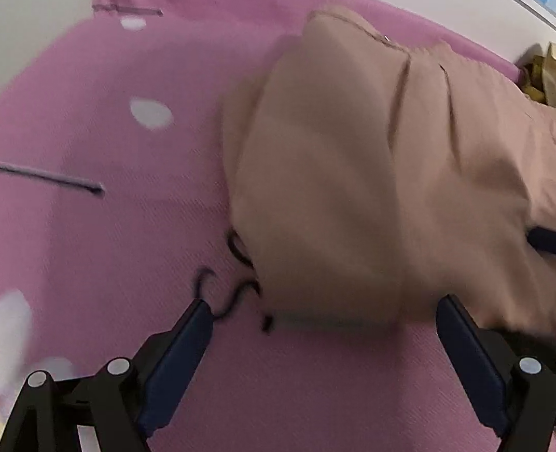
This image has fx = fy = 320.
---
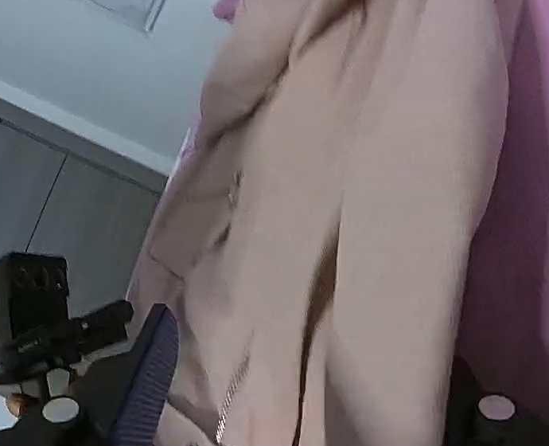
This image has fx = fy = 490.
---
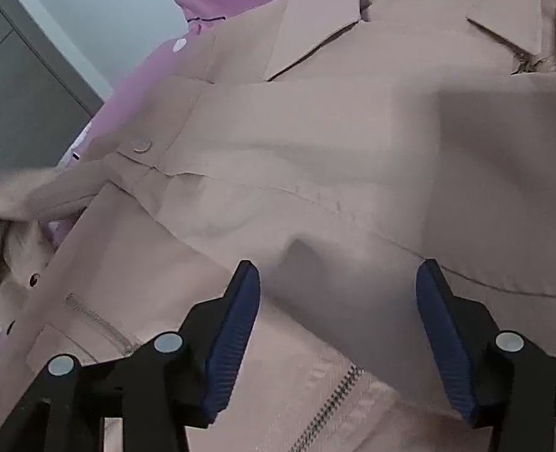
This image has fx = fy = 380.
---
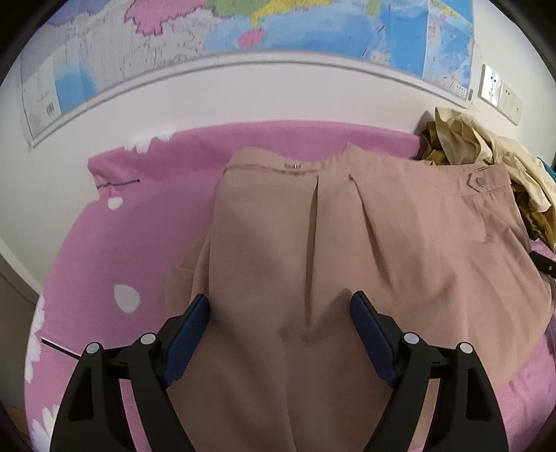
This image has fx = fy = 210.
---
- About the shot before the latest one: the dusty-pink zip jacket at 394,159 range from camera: 15.5 centimeters
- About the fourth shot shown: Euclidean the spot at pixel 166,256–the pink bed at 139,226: 6.1 centimeters
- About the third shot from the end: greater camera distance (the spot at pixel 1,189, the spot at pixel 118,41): The spot at pixel 1,189
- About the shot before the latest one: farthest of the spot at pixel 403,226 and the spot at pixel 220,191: The spot at pixel 220,191
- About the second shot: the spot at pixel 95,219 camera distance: 163.2 centimeters
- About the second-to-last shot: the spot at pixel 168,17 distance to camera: 61.4 centimeters
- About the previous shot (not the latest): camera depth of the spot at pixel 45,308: 23.1 centimeters
